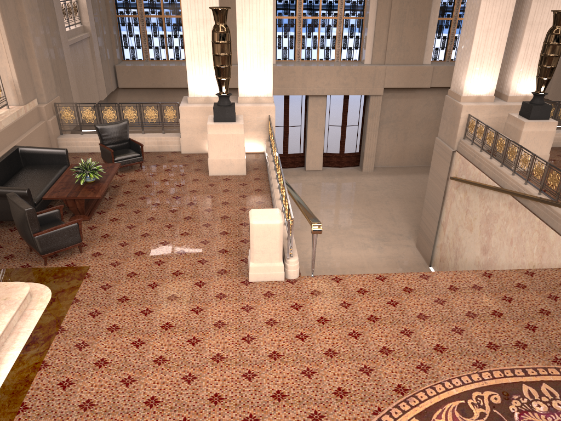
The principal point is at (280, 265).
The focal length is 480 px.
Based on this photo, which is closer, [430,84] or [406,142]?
[430,84]

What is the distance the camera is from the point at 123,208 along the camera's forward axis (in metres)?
7.82

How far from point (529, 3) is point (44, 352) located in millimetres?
10593

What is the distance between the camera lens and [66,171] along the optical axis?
26.2 feet

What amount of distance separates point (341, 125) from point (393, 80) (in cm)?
228

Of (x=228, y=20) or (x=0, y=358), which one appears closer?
(x=0, y=358)

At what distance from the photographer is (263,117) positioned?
9.95 meters

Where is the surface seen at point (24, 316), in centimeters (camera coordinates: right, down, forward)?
(-284, 55, 535)

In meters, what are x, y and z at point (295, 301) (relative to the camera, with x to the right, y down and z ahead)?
(0.17, 0.42, 5.65)

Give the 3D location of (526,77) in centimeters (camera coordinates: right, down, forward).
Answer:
(520, -398, 1021)

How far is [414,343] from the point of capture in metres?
5.04

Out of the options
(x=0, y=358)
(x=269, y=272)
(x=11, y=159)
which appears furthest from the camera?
(x=11, y=159)

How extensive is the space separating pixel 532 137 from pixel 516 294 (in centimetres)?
479

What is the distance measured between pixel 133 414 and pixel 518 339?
3946 millimetres

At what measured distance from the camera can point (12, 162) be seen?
797cm

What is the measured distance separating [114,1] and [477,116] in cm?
1185

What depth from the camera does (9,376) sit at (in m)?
4.55

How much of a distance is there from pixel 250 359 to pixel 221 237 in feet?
8.69

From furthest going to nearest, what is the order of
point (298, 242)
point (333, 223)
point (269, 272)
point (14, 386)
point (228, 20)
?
point (228, 20), point (333, 223), point (298, 242), point (269, 272), point (14, 386)

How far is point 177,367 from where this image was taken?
185 inches

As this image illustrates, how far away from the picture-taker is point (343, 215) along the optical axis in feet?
48.0

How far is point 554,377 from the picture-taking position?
15.2ft

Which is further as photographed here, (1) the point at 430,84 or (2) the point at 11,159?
(1) the point at 430,84
